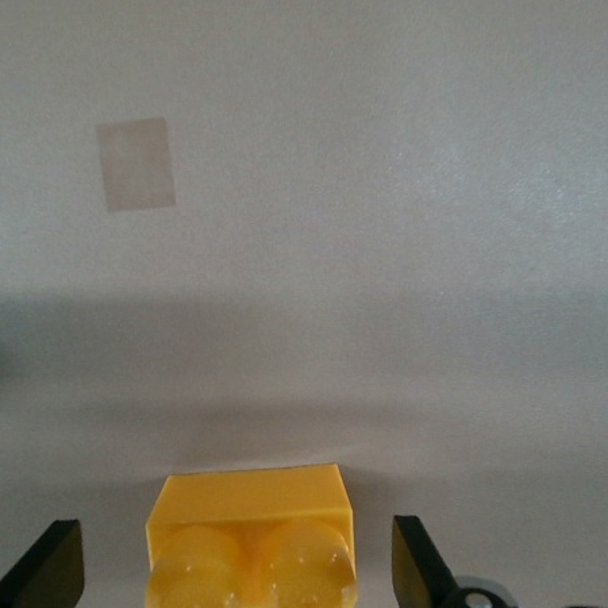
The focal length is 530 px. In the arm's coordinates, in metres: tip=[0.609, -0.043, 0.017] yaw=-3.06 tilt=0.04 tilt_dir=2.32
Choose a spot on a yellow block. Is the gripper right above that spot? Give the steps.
Yellow block: pixel (250, 551)
Spot straight below the gripper: (240, 528)
Error right in the image ~ 0.004 m
Error up in the image ~ -0.004 m
Image right, in the arm's axes = (cos(yaw), sin(yaw)) = (cos(-3.06), sin(-3.06)) = (-0.997, -0.082)
Image up, in the arm's axes = (-sin(yaw), cos(yaw)) = (0.082, -0.997)
Move = error right * image right + error up * image up = 0.004 * (-0.997, -0.082) + (-0.004) * (0.082, -0.997) = (-0.004, 0.004) m
Target = tip + move = (0.609, -0.043) + (-0.004, 0.004) = (0.605, -0.039) m
Length of the move = sqrt((-0.004)**2 + 0.004**2) = 0.006 m
Lined up (within 0.02 m)? 0.006 < 0.02, so yes
